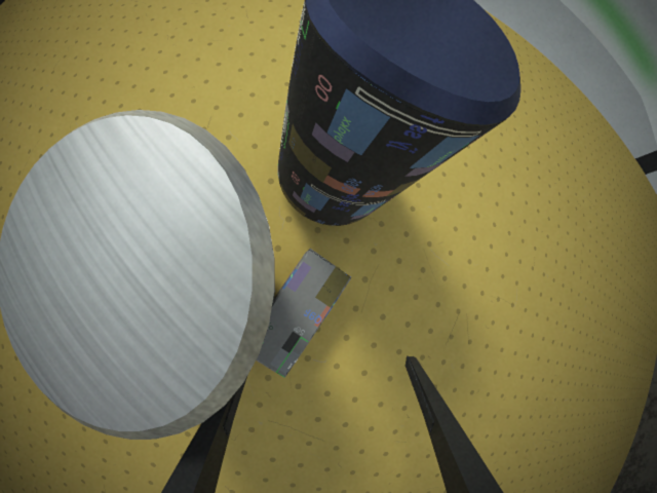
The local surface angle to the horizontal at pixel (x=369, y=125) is 90°.
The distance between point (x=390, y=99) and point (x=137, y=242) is 2.2 inches.
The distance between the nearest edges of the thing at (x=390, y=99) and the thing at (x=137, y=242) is 1.1 inches.
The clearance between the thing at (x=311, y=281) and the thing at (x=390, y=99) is 0.7 inches.
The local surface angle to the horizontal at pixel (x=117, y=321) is 0°.
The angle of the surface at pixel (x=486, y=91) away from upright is 90°.
